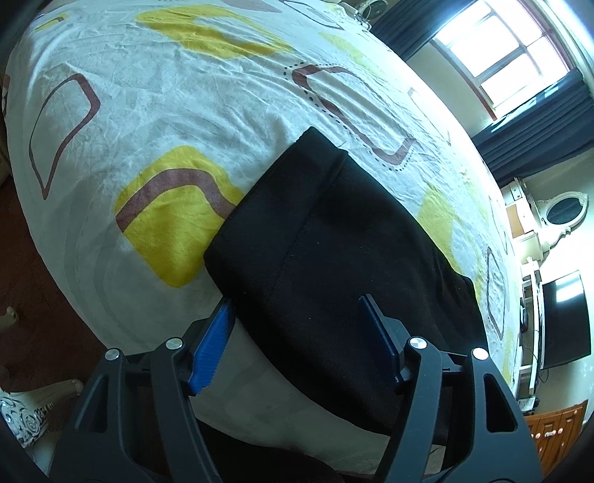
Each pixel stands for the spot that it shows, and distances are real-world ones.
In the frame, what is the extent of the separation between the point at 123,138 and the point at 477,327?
46.3 centimetres

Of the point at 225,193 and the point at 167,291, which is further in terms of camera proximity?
the point at 225,193

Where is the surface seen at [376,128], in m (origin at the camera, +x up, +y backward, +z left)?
(0.167, -0.297, -0.119)

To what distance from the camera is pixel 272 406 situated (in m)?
0.121

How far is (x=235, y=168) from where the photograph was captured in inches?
6.23

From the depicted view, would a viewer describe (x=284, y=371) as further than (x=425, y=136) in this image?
No

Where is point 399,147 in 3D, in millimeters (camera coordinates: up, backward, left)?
(148, -316, -164)

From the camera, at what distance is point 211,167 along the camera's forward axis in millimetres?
149

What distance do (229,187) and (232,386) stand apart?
0.130 m

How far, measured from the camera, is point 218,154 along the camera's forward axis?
0.155 m

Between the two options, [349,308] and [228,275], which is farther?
[349,308]

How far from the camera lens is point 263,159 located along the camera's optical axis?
0.568 feet

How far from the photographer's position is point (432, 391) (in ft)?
0.155

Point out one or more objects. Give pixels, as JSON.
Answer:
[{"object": "TV", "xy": [564, 319]}, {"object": "dark floor", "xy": [33, 268]}, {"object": "window", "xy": [512, 55]}]

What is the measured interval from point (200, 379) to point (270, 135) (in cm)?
18.7

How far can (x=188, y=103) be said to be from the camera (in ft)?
0.508

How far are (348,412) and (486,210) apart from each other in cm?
78.9

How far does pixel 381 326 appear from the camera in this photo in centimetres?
8.5
